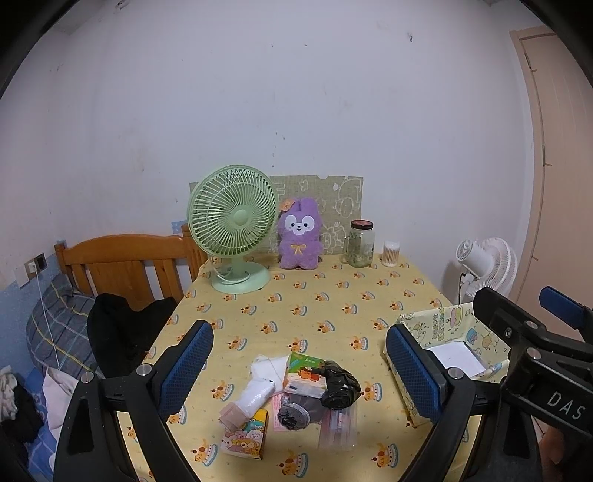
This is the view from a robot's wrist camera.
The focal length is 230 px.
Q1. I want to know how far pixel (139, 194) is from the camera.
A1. 685 millimetres

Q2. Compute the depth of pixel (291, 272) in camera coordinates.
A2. 698 millimetres

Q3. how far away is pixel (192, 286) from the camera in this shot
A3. 611 millimetres

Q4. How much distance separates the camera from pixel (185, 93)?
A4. 561 millimetres

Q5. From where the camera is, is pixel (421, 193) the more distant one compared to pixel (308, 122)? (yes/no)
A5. Yes

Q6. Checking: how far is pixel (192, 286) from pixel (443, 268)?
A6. 999 millimetres

